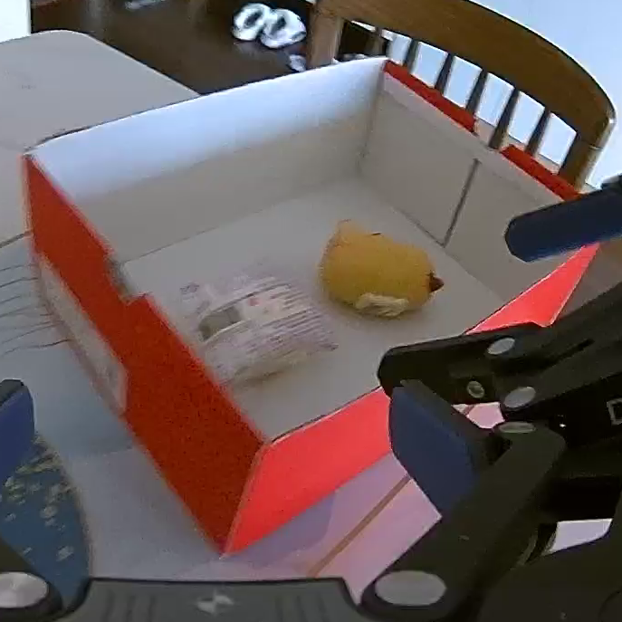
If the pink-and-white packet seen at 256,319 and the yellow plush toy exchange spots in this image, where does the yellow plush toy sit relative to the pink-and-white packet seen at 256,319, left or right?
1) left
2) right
1
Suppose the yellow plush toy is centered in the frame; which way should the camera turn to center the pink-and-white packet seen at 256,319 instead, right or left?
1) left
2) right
1
